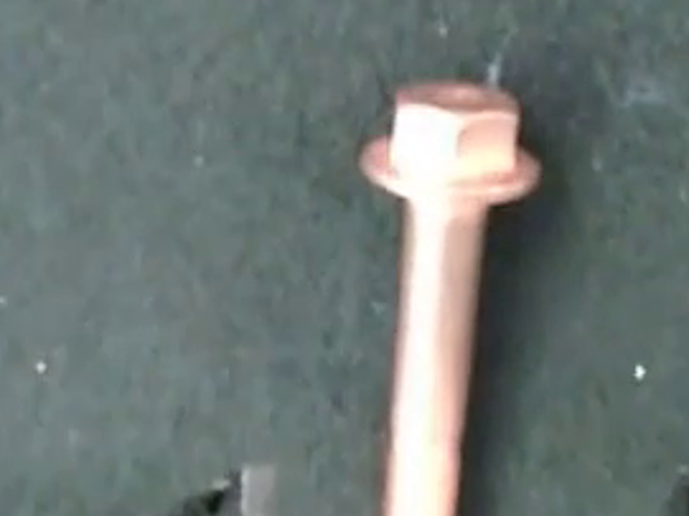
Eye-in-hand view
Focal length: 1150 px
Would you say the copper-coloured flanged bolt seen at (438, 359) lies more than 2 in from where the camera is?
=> Yes.
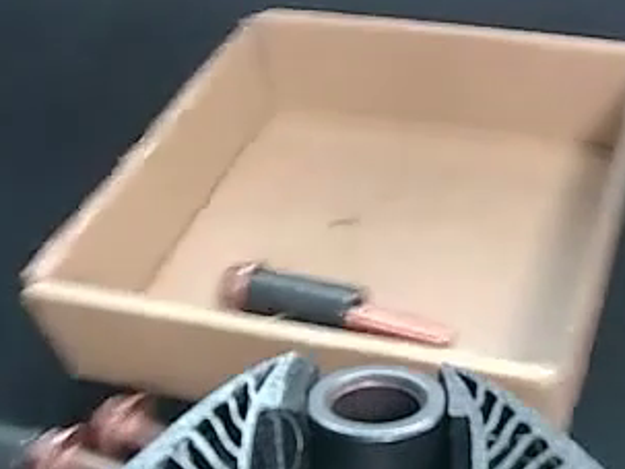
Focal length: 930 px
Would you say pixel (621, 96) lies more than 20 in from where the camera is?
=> No.
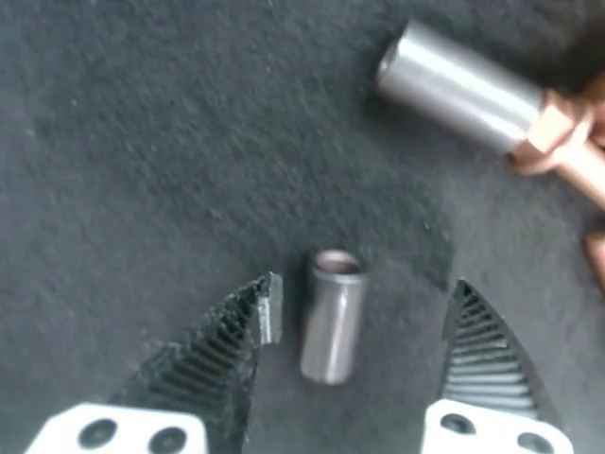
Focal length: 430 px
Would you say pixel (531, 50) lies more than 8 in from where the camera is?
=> No.
